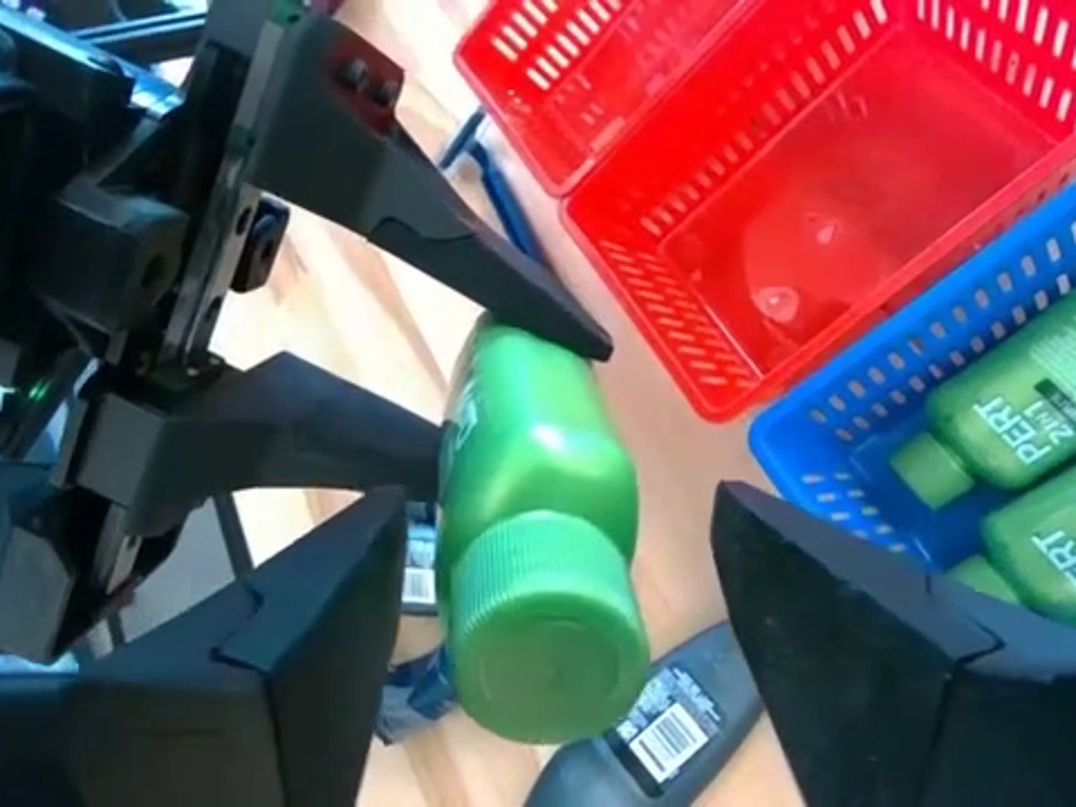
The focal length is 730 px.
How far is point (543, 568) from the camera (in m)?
0.08
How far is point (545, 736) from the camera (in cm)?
8.2
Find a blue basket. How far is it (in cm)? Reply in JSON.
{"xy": [826, 438], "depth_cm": 24.3}
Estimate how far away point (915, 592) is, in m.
0.07
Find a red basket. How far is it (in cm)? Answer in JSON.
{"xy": [790, 149], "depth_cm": 29.1}
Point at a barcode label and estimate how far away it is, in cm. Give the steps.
Location: (671, 740)
Edges: (643, 765), (693, 721)
Size in pixels = √((693 − 643)² + (765 − 721)²) = 67 px
Physical size ≈ 2.3 cm
Distance from the camera = focal length × physical size ÷ size in pixels = 730 × 2.3 ÷ 67 = 25.1 cm
